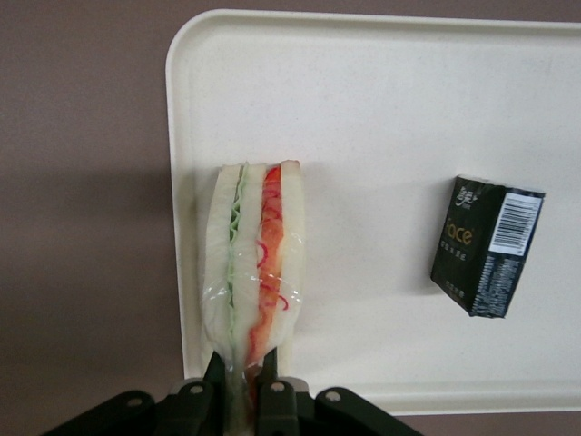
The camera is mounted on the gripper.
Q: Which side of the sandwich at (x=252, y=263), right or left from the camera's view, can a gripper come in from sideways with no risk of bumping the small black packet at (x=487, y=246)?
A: left
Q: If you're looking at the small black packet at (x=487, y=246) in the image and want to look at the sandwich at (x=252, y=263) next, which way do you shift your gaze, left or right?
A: left
